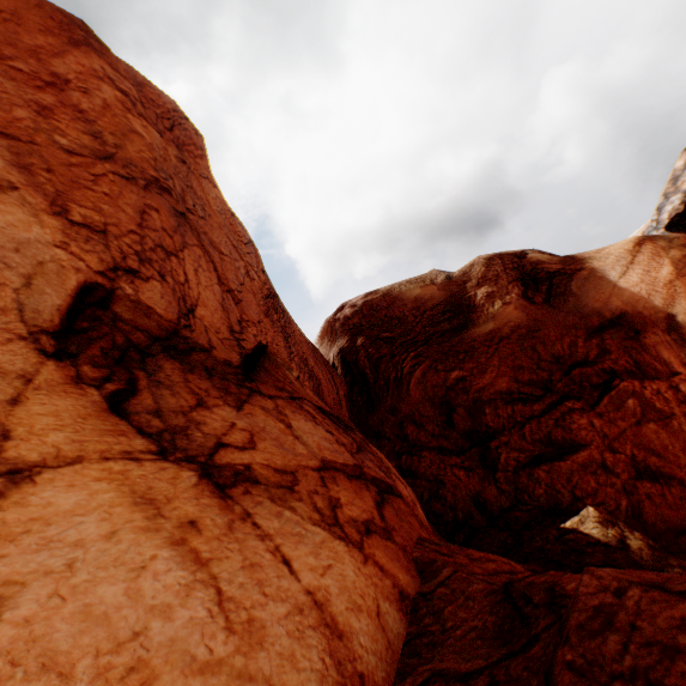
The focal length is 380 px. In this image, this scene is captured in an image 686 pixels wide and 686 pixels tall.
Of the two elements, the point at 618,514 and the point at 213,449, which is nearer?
the point at 213,449

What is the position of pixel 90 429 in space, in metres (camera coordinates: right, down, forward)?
(-2.40, 0.82, 3.55)

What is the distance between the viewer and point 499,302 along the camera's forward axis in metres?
14.8

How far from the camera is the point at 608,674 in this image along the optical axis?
6.23ft

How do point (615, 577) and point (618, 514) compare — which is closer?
point (615, 577)

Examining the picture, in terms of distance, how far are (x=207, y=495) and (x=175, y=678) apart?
4.57 ft

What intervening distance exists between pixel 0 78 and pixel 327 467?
26.8ft

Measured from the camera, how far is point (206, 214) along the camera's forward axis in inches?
380

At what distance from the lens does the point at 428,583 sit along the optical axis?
414cm

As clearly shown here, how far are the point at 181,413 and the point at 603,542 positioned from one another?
1002 cm

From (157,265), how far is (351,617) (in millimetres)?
5702

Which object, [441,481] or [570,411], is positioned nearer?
[570,411]

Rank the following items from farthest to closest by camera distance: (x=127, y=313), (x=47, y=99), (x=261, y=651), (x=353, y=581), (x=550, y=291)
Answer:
(x=550, y=291)
(x=47, y=99)
(x=127, y=313)
(x=353, y=581)
(x=261, y=651)

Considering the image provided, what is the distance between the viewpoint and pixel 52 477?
9.66 feet

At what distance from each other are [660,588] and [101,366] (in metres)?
5.26

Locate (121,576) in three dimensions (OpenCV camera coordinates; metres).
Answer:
(-1.55, 1.63, 2.62)

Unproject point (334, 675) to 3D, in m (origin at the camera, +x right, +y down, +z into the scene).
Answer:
(-0.07, 2.45, 2.82)

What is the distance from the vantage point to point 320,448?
549 centimetres

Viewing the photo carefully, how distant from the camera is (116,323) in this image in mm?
5005

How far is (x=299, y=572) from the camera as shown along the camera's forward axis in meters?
3.30

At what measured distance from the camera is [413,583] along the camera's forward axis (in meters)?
4.12

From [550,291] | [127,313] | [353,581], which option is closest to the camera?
[353,581]

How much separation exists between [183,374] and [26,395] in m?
1.93
